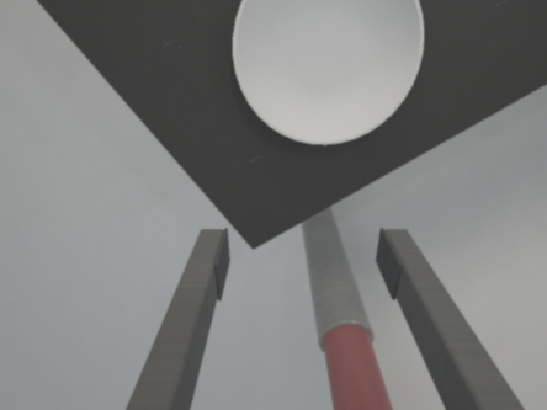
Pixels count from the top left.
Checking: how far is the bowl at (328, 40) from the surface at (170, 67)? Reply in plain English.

My estimate is 17cm.

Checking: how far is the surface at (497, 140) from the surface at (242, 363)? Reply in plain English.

My estimate is 150cm.

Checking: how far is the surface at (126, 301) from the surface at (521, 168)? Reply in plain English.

My estimate is 152cm.

